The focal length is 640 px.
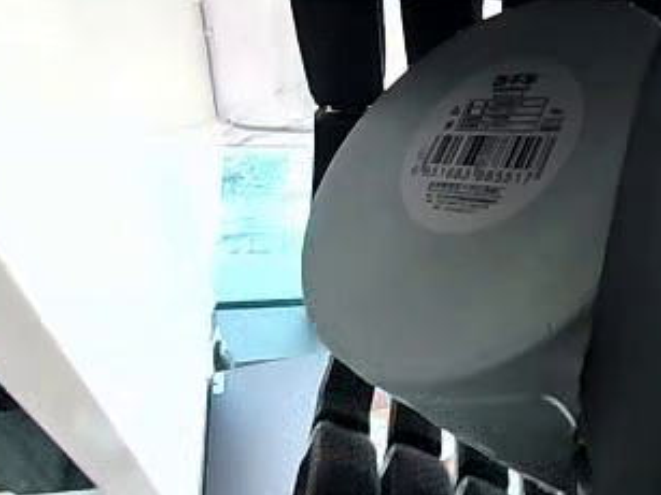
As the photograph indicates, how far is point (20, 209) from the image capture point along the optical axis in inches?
13.39

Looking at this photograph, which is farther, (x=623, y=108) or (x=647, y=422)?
(x=623, y=108)

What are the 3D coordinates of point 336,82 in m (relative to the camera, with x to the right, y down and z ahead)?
(0.001, -0.036, 0.143)

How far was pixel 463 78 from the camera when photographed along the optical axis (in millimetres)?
105

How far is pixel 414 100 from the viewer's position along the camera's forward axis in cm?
11.1

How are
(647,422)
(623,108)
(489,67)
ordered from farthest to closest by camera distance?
(489,67) > (623,108) > (647,422)

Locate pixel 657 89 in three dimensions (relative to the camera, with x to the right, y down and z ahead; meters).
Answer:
(0.031, -0.015, 0.055)

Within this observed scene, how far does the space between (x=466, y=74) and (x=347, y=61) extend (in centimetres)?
3.9

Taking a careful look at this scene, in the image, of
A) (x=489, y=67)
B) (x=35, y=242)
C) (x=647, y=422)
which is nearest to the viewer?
(x=647, y=422)

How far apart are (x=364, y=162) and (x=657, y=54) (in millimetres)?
63

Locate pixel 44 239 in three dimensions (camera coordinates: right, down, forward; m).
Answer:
(-0.140, -0.006, 0.371)

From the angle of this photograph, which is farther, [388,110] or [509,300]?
[388,110]

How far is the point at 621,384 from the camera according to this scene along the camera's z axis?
6.4cm

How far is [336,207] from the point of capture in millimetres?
114

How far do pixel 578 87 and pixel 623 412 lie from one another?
0.048m

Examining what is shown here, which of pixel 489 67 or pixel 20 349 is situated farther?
pixel 20 349

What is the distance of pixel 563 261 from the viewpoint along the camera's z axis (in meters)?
0.079

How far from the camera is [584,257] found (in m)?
0.077

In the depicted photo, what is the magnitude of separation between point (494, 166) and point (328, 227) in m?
0.032

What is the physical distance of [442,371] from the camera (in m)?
0.086

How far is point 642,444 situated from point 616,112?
4.5 centimetres

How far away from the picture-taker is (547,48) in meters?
0.096
